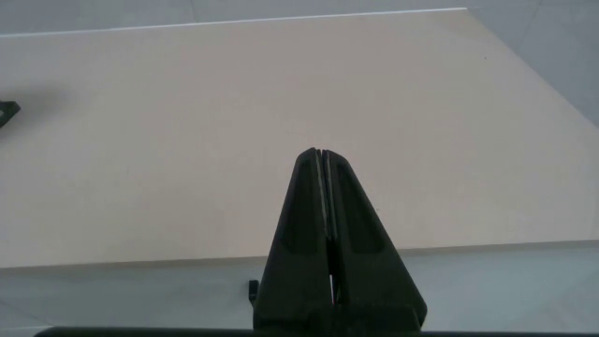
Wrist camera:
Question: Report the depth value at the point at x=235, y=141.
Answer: 448 millimetres

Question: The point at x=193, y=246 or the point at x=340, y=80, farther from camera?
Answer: the point at x=340, y=80

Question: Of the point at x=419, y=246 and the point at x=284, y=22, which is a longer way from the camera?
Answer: the point at x=284, y=22

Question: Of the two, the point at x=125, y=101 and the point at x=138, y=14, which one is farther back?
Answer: the point at x=138, y=14

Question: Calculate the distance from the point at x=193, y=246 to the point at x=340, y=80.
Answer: 367 millimetres

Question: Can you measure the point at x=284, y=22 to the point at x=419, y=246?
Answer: 588 millimetres

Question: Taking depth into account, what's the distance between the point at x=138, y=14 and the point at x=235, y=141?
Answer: 485 millimetres

